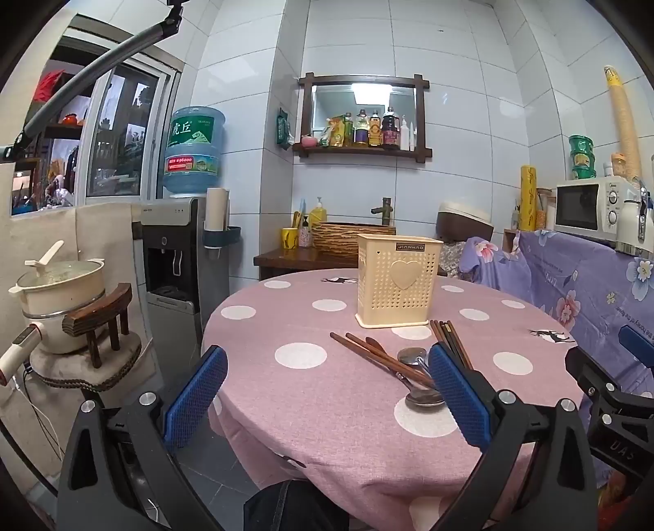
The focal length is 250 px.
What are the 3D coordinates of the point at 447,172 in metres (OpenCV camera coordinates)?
(0.672, -0.572, 1.214)

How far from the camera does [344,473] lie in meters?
0.15

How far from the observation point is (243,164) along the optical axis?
40.00 inches

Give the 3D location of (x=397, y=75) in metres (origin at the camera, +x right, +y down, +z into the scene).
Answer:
(0.422, -1.198, 1.113)

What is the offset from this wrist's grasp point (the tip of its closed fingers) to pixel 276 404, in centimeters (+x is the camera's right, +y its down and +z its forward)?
(-5.3, 10.0, 9.9)

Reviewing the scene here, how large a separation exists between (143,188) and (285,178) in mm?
758

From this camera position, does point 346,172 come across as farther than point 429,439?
Yes

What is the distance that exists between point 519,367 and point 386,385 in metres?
0.21

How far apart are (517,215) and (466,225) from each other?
17.84 inches

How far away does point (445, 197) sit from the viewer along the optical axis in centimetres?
124.9

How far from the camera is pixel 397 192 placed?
129.8 centimetres

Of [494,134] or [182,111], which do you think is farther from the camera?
[494,134]

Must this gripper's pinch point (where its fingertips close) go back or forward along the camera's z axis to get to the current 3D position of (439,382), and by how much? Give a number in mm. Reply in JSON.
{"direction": "back", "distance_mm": 36}

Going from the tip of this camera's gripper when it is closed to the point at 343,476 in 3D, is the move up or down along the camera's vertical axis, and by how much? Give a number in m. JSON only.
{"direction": "down", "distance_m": 0.126}

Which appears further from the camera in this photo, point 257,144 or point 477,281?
point 257,144

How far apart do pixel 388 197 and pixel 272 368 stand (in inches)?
44.73

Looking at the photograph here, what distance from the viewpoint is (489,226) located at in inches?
40.49

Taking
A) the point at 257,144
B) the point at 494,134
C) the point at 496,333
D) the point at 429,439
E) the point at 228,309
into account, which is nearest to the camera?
the point at 429,439

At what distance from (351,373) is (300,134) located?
1402 mm

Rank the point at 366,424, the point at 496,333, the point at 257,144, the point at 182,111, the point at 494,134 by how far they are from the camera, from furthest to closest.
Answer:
the point at 494,134
the point at 257,144
the point at 182,111
the point at 496,333
the point at 366,424

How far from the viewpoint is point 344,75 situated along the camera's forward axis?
1.14 meters

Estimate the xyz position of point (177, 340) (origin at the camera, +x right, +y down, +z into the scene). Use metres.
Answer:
(-0.670, 0.297, 0.948)

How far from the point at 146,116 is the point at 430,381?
142.5 cm

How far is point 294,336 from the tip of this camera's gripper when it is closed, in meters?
0.27

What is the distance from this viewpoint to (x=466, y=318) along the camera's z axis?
0.46m

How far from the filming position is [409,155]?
1.19 metres

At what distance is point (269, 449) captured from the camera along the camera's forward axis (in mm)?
237
